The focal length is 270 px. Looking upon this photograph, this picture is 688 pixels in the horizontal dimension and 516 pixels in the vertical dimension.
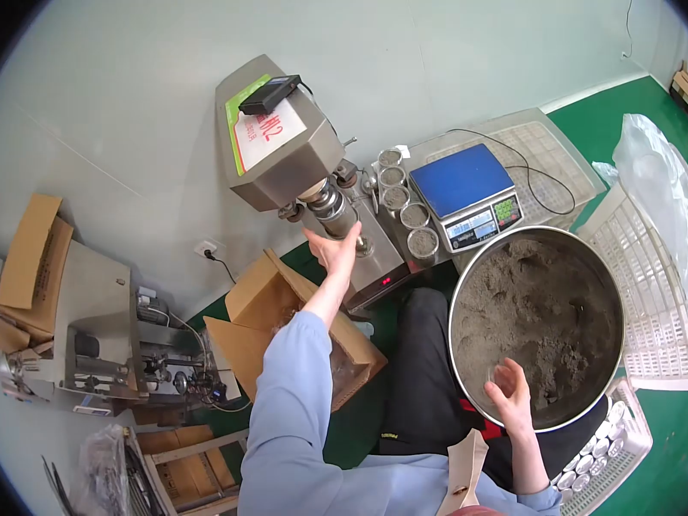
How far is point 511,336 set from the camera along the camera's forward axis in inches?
28.26

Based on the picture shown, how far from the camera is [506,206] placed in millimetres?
658

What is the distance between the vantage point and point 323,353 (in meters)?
0.434

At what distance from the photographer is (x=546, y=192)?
70.8 cm

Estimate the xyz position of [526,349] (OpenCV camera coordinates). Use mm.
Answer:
(585, 288, 669)

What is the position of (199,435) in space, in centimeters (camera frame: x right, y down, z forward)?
(-87.2, 103.0, 114.1)

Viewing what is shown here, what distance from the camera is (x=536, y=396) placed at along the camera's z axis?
588 millimetres

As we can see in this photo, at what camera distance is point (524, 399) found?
33.6cm

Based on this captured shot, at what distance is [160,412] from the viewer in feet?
3.787

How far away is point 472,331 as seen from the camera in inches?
29.89

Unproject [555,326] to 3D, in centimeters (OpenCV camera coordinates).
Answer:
(62.9, 19.8, 58.8)

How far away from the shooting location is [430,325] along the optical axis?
53.4 centimetres
